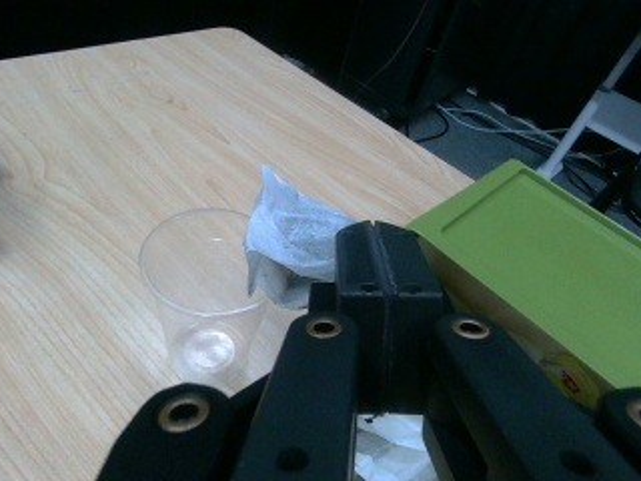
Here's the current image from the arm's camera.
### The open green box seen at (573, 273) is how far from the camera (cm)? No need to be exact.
approx. 22 cm

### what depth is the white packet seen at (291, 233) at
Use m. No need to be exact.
approx. 0.15 m

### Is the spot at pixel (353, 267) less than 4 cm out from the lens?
no

